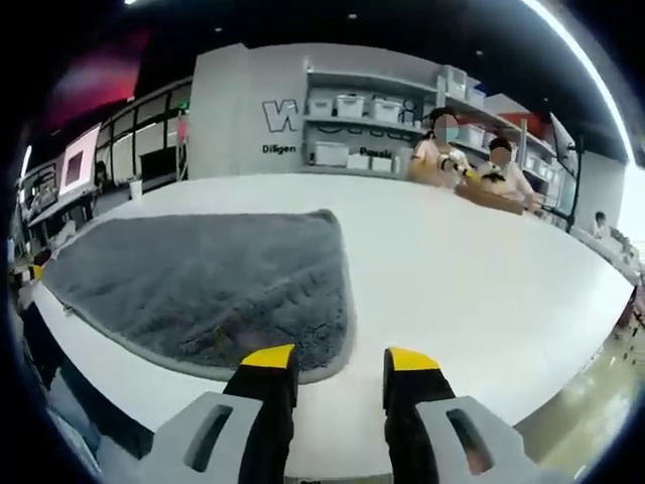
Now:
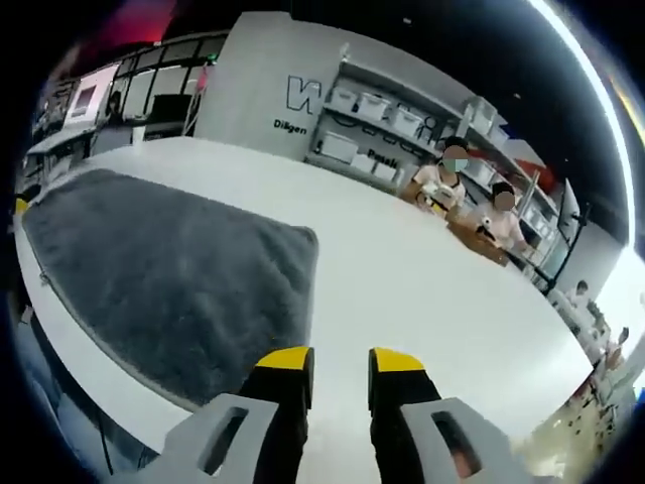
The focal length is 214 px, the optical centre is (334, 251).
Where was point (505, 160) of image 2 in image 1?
[489, 118]
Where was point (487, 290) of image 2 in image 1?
[512, 235]
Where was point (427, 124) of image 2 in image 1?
[407, 107]
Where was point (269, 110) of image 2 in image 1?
[254, 138]
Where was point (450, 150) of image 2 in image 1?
[440, 120]
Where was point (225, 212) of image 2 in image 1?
[240, 220]
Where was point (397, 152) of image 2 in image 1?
[387, 143]
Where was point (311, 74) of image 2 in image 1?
[283, 93]
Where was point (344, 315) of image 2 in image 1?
[381, 272]
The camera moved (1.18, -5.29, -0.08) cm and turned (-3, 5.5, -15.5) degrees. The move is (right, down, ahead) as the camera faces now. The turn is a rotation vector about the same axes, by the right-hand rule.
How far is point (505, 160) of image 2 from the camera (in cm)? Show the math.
Match in image 1: (489, 118)
Lens distortion: too large to triangulate
Depth by eye: about 212.7 cm
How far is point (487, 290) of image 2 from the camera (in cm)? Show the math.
Match in image 1: (512, 235)
Lens distortion: too large to triangulate
Depth by eye: about 48.4 cm
